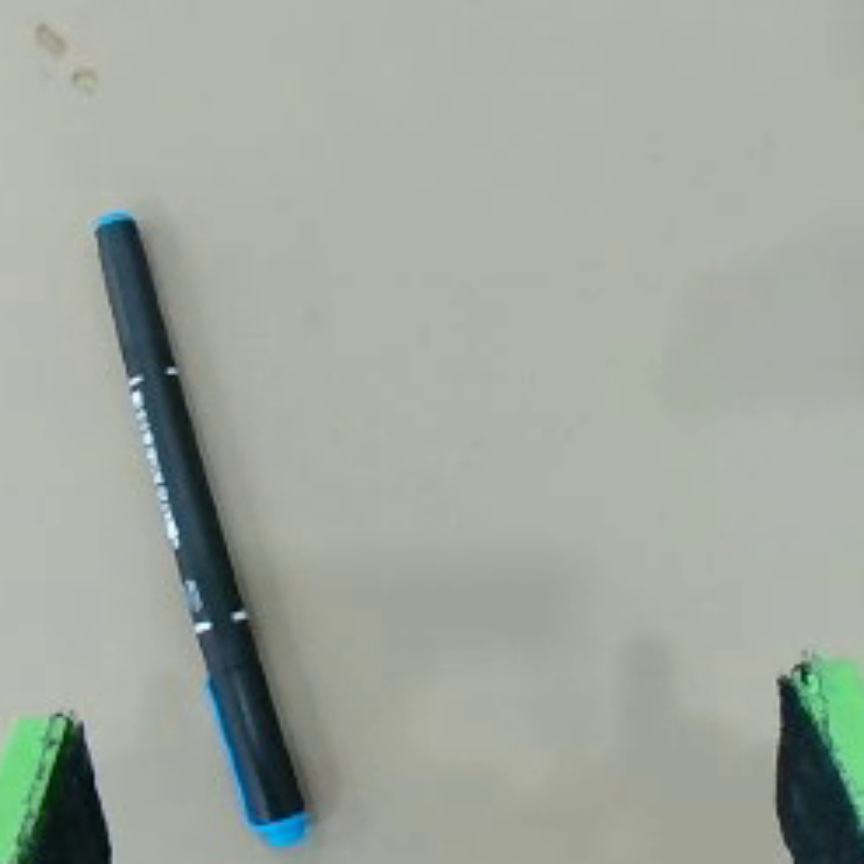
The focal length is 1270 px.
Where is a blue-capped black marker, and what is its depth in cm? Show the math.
Pixel: (260, 760)
Edge pixels: (103, 219), (285, 843)
Size in pixels = √((285 − 103)² + (843 − 219)²) = 650 px
True size ≈ 13.0 cm
Depth = focal length × true size ÷ size in pixels = 1270 × 13.0 ÷ 650 = 25.4 cm
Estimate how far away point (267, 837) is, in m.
0.236
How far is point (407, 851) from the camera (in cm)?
23.9
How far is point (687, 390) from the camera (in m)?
0.240
